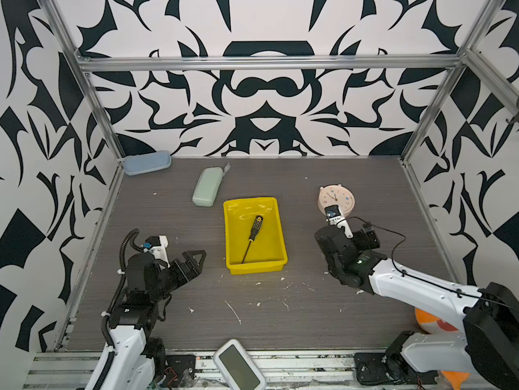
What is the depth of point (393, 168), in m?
1.23
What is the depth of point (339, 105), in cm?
110.5
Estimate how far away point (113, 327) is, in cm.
57.2
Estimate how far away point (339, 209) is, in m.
0.78
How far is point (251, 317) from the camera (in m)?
0.84
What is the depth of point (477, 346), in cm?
43.8
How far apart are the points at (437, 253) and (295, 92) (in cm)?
71.2
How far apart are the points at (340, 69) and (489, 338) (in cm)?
83.5
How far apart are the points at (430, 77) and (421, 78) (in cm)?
2.8
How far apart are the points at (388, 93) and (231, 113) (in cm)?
56.8
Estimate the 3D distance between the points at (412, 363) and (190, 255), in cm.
54.3
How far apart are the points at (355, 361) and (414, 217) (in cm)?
55.7
